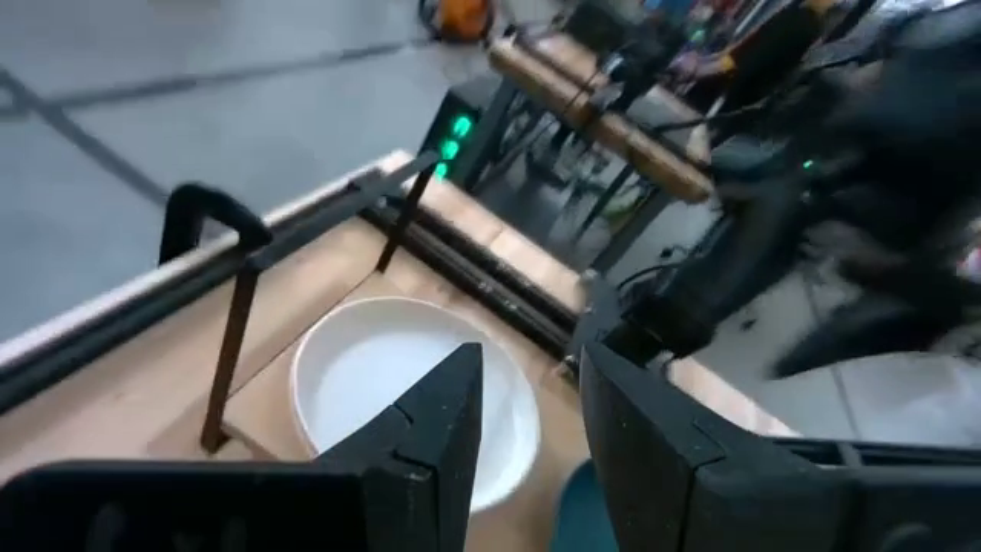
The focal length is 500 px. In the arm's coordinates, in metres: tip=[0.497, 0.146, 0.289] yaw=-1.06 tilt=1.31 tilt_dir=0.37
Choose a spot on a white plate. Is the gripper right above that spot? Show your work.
White plate: pixel (379, 342)
Going straight down, the gripper lands: below the picture
Gap right in the picture: about -0.001 m
Gap up in the picture: about 0.219 m
Picture right, in the arm's axes = (cos(yaw), sin(yaw)) = (cos(-1.06), sin(-1.06)) = (0.489, -0.872)
Picture up, in the arm's axes = (-sin(yaw), cos(yaw)) = (0.872, 0.489)
Move = gap right * picture right + gap up * picture up = -0.001 * (0.489, -0.872) + 0.219 * (0.872, 0.489) = (0.190, 0.108) m
Target = tip + move = (0.497, 0.146) + (0.190, 0.108) = (0.687, 0.254) m
Distance to move = sqrt(0.190^2 + 0.108^2) = 0.219 m
Lined up (within 0.02 m)? 0.219 >= 0.02, so no
